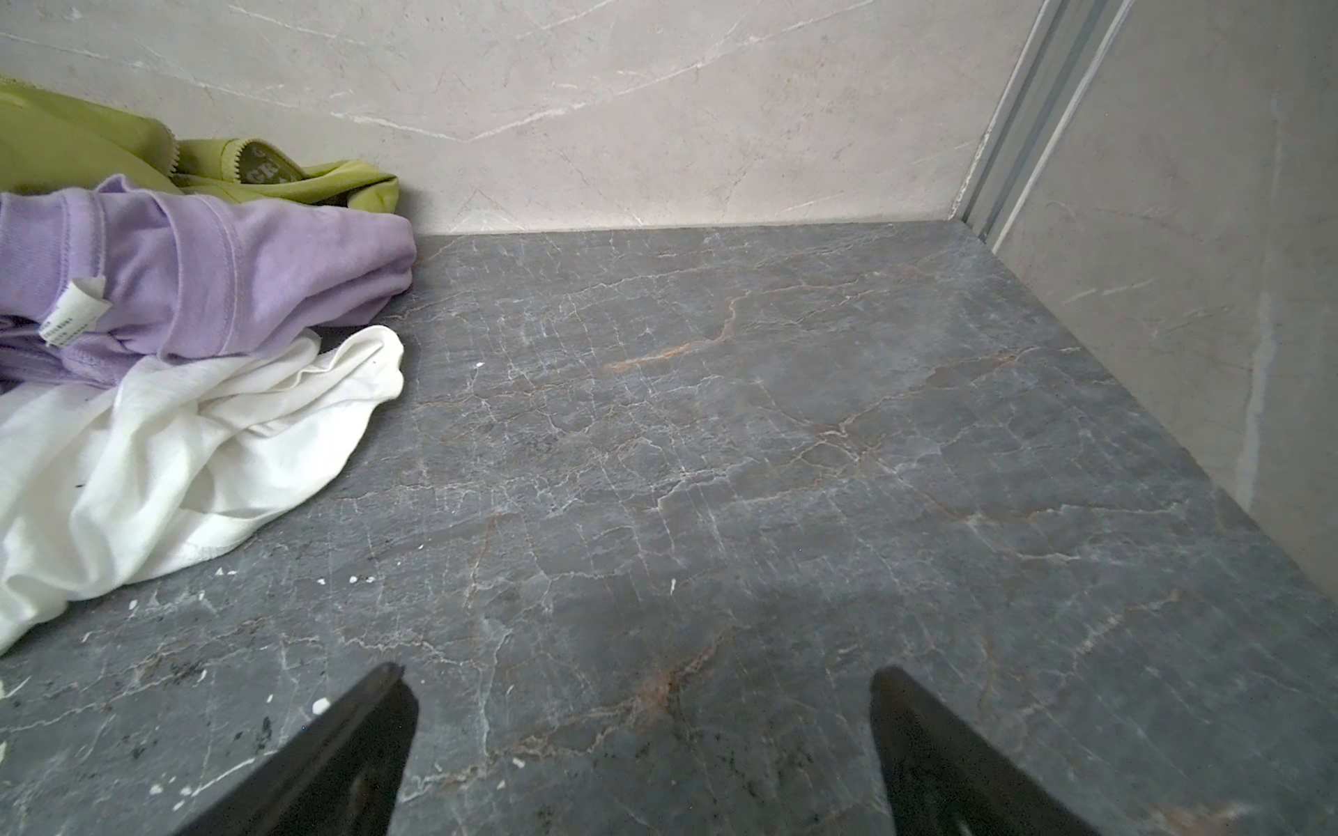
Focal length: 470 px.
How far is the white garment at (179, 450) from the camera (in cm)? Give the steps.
True size ≈ 9.5 cm
Endpoints: (139, 360), (225, 552)
Size in the image = √((225 - 139)² + (552 - 360)²) = 210 px
Distance from the camera = focal length · true size / size in the image = 470 · 9.5 / 210 = 21.3 cm
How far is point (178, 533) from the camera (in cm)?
20.0
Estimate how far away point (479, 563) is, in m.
0.206
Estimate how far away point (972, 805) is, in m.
0.065
